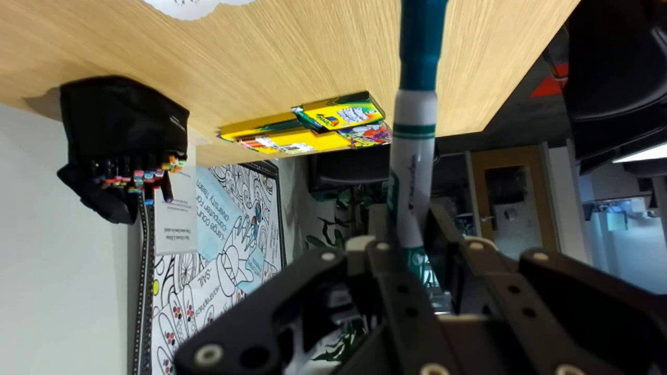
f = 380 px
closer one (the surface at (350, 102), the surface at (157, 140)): surface at (157, 140)
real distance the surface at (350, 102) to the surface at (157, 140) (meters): 0.38
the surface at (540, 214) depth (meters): 5.41
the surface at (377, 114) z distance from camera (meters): 0.88
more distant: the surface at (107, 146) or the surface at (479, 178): surface at (479, 178)
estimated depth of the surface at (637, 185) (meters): 5.33
